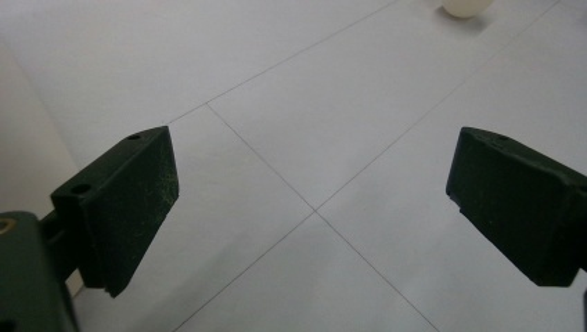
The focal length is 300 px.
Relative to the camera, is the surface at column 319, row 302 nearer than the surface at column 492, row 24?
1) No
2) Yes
2

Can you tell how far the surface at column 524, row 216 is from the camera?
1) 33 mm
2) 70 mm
2

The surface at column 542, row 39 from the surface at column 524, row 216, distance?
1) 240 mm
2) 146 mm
1

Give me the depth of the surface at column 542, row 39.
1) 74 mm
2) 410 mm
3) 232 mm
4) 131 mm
3

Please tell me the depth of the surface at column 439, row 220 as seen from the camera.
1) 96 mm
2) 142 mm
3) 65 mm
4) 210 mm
2

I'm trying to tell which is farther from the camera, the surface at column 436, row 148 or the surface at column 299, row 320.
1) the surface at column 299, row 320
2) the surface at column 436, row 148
2

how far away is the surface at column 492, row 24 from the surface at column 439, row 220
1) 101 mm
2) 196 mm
2

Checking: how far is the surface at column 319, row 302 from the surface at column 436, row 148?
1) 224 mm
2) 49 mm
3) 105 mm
3

